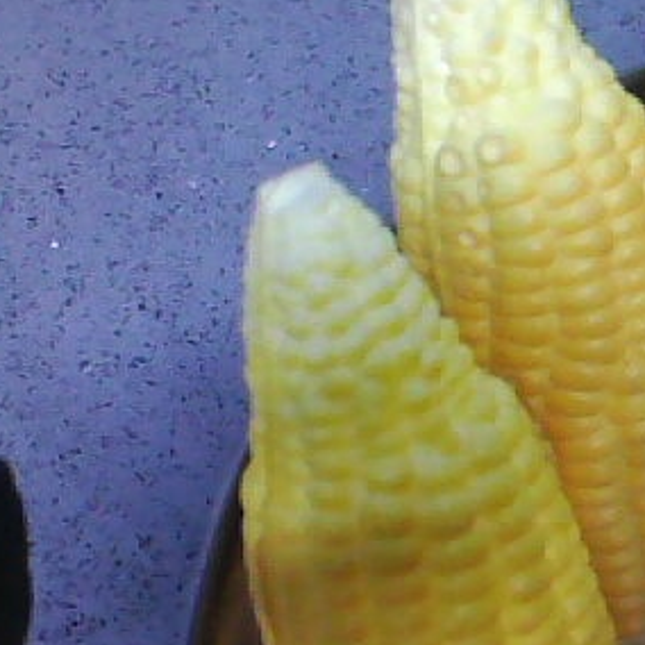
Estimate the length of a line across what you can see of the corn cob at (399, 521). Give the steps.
Real size ~ 4.0 cm
Opposite edges: (246, 564), (554, 478)
Size in pixels = sqrt((554 - 246)**2 + (564 - 478)**2) = 320 px
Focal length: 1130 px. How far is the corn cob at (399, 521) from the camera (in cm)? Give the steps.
Depth = focal length * real size / size in pixels = 1130 * 4.0 / 320 = 14.1 cm
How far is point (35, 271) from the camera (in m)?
0.334
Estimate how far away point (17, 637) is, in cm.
11.8
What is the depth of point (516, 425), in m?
0.140
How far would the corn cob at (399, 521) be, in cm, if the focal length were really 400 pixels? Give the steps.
Depth = focal length * real size / size in pixels = 400 * 4.0 / 320 = 5.0 cm
